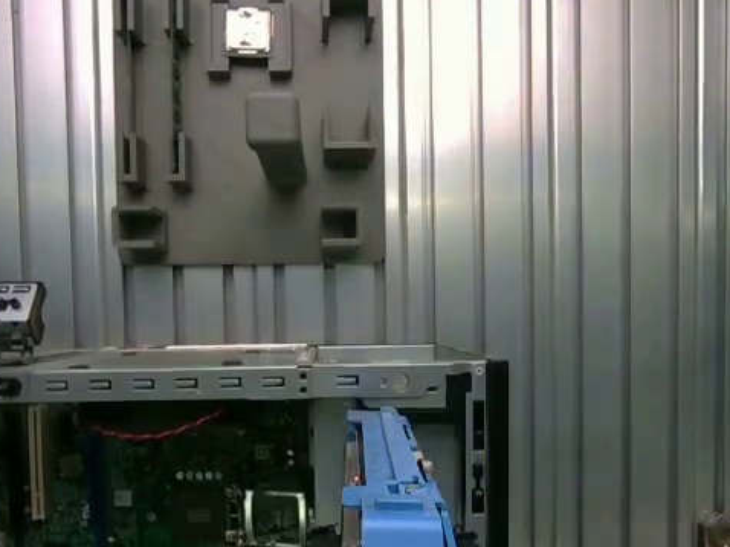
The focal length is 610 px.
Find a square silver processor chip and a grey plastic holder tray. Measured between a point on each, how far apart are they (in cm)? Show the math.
Square silver processor chip: at (246, 25), depth: about 44.7 cm
Grey plastic holder tray: at (249, 81), depth: about 46.0 cm
Difference in the image plane: about 3.7 cm
Depth difference = 46.0 - 44.7 = 1.3 cm
Total distance = sqrt(difference in the image plane^2 + depth difference^2) = sqrt(3.7^2 + 1.3^2) = 3.9 cm
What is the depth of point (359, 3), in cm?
45.6
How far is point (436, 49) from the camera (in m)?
0.47
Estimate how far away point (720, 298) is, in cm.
48.5
